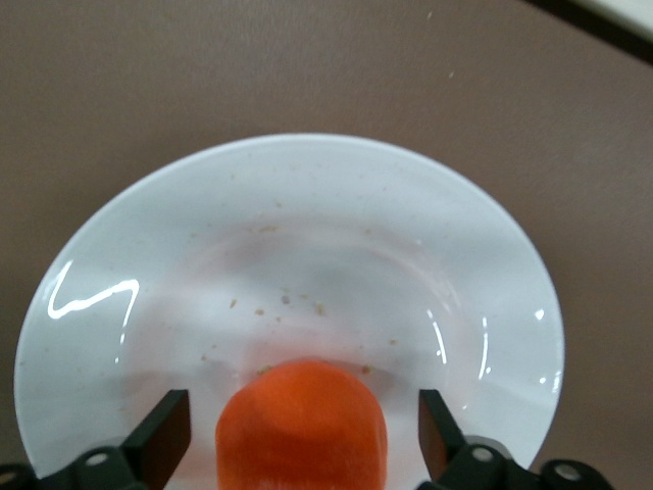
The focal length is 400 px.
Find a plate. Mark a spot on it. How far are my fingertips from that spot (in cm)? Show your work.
Where the fingertips would meet: pixel (304, 398), depth ≈ 16.4 cm
Plate: pixel (306, 204), depth ≈ 16.0 cm
Forward = object depth − fingertip depth = 16.0 − 16.4 = -0.4 cm
Right of the fingertips ≈ 0.1 cm
Down from the fingertips ≈ -8.0 cm
Distance = √(forward² + right² + down²) = √((-0.4)² + 0.1² + (-8.0)²) = 8.0 cm
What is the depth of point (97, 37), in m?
0.148
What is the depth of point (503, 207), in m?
0.187
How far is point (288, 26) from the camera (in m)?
0.154
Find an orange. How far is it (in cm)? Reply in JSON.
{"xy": [302, 429], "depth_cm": 14.0}
